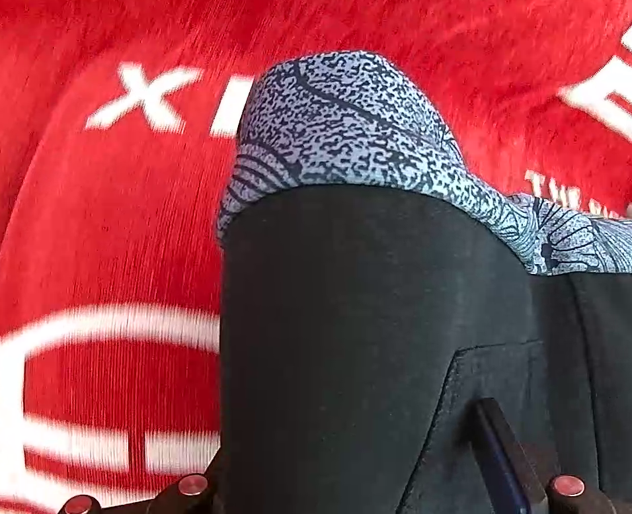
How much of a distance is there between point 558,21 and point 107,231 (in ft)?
1.022

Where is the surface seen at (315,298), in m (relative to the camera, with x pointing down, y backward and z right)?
(0.007, -0.072, 0.000)

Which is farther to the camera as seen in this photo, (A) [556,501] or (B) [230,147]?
(B) [230,147]

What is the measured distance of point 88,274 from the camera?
17.4cm

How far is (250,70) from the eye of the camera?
0.242 meters

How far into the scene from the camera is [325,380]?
0.069m

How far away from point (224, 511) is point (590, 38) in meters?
0.348

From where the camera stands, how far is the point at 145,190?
19.6 centimetres

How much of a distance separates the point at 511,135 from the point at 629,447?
27.8 centimetres

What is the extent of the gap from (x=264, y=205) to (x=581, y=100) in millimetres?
340

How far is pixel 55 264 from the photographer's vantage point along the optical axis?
6.78 inches

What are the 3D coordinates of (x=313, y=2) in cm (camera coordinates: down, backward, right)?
(-15.5, -21.3, -0.7)

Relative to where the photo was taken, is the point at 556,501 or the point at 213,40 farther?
the point at 213,40

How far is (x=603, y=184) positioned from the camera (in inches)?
15.02

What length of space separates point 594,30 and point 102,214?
1.129 feet

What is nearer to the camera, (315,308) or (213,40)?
(315,308)

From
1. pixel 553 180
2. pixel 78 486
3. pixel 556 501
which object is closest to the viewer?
pixel 556 501

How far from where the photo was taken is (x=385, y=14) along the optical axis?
0.731 ft

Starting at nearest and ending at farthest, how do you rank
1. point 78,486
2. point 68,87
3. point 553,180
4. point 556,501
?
1. point 556,501
2. point 78,486
3. point 68,87
4. point 553,180

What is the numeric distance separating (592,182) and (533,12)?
242 millimetres

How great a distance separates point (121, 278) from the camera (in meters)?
0.176

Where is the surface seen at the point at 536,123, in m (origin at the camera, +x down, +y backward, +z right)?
(-0.127, -0.316, 0.194)

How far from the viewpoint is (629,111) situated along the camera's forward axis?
29.1cm
